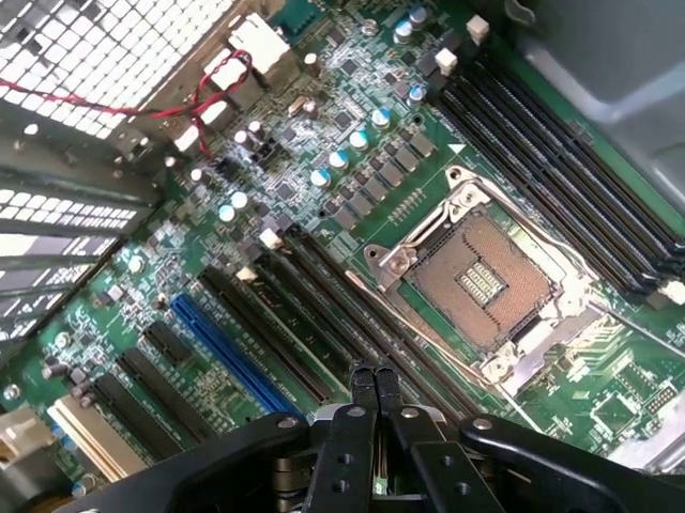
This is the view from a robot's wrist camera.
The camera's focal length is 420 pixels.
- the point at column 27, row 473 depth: 21.9 cm
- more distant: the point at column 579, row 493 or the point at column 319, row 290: The point at column 319, row 290
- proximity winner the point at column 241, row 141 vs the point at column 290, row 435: The point at column 290, row 435
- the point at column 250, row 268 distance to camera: 20.2 cm
